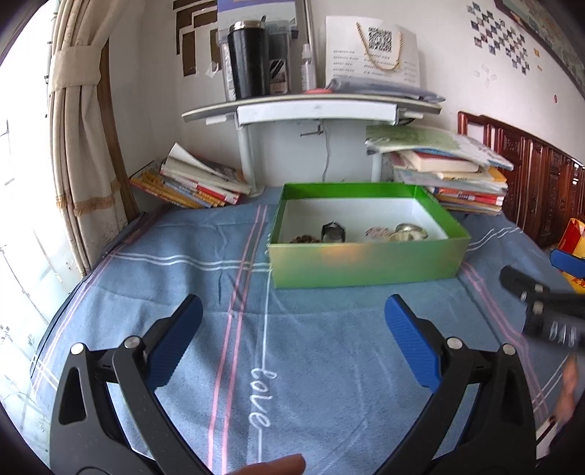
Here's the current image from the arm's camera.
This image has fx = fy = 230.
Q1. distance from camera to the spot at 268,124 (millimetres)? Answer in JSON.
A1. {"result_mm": 566}

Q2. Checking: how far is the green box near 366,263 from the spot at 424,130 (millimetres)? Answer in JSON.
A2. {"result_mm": 379}

